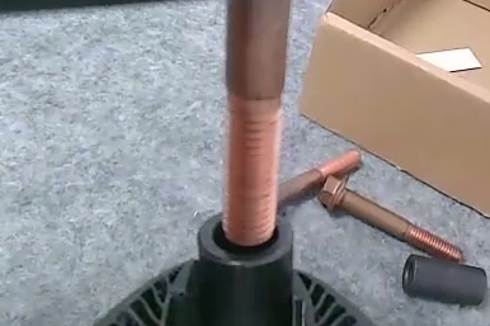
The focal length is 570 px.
Q: In this image, is the loose black sleeve narrower than 40 mm? Yes or no?
A: yes
Q: depth from camera for the loose black sleeve
Report lengths in mm. No need to be exact.
A: 261 mm
Q: How far apart are the cardboard box at (469,164) and the loose black sleeve at (444,278) in real space, point to point in mm? No need to be exact.
A: 64 mm
Q: What does the loose black sleeve measure lengthwise in mm? No need to be exact.
A: 38 mm
Q: What distance separates the cardboard box from the camera in mm? No need to be exact.
A: 290 mm
